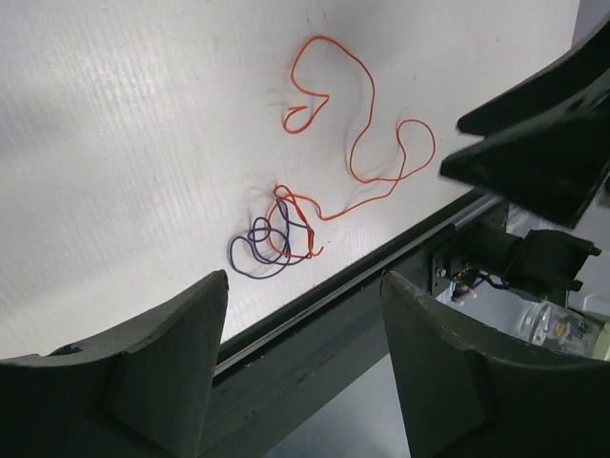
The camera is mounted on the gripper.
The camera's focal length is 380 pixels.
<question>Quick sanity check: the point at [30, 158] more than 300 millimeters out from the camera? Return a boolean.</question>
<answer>false</answer>
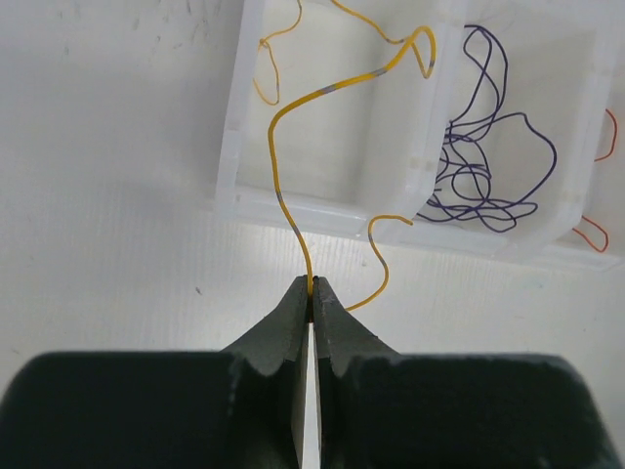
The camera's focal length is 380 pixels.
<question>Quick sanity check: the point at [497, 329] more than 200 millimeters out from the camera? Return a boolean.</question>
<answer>true</answer>
